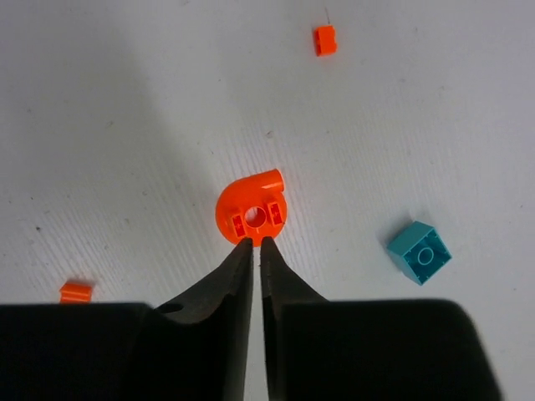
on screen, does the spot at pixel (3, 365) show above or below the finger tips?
Below
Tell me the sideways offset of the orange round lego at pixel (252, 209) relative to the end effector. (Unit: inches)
Left: 0.2 inches
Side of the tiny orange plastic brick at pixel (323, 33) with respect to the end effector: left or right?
Right
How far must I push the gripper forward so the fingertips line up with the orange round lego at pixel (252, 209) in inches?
2.0 inches
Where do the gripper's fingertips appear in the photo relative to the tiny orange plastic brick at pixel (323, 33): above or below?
Below
